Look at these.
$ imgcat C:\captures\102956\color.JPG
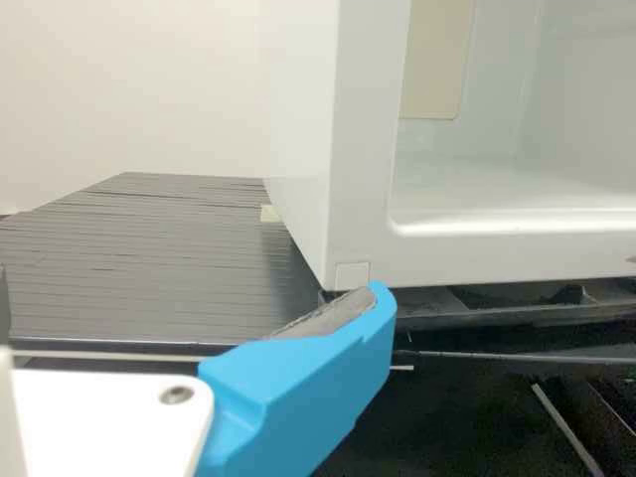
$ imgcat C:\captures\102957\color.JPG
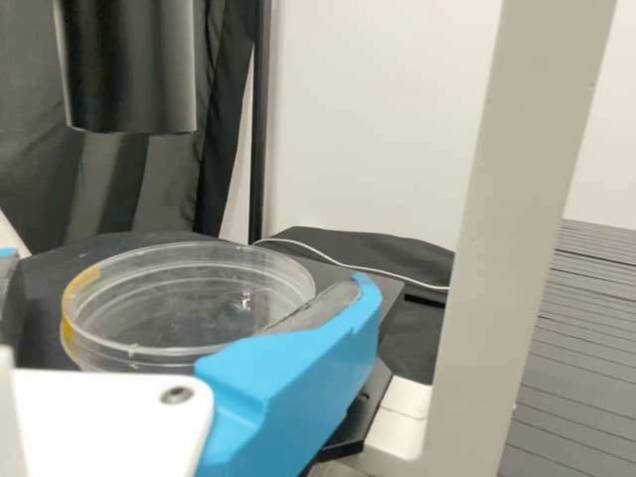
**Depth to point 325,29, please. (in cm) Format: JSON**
{"estimate_cm": 94.9}

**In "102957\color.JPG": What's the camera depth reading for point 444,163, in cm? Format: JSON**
{"estimate_cm": 94.0}

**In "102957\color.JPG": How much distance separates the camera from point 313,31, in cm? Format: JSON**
{"estimate_cm": 96.0}

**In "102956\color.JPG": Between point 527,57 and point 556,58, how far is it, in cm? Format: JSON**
{"estimate_cm": 3.3}

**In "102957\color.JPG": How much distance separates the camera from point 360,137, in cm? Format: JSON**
{"estimate_cm": 100.3}

